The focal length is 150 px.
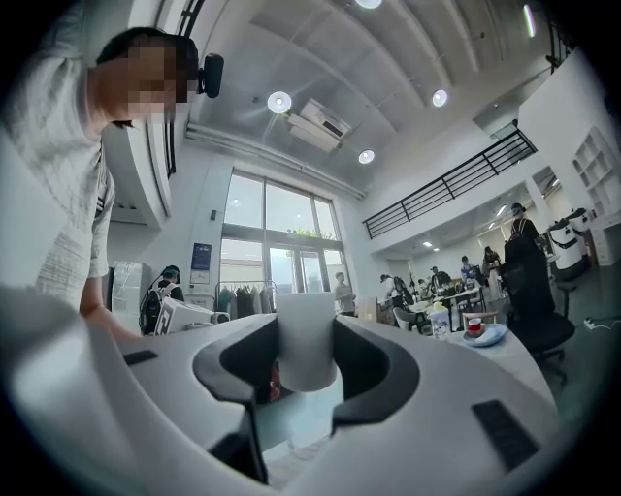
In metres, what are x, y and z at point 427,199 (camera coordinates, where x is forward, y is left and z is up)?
(3.580, -3.527, 1.385)

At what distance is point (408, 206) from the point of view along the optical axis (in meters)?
4.069

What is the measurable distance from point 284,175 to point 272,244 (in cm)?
207.6

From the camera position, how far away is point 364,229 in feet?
17.556

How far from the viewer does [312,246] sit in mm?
3952

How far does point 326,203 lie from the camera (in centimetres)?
517.1

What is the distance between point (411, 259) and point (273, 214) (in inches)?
271.81

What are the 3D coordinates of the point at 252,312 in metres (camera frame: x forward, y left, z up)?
(2.040, 0.858, -1.023)

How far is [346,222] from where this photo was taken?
4845 mm

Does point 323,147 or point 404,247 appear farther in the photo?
point 404,247

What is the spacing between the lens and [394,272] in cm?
556.3

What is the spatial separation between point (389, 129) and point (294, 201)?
4257mm

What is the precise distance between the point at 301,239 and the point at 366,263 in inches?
94.41

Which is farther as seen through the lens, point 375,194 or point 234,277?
point 375,194

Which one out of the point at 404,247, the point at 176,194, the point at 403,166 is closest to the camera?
the point at 176,194

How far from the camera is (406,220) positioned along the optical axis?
414.1 cm

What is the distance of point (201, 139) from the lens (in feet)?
8.331

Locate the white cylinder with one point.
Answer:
[305, 338]
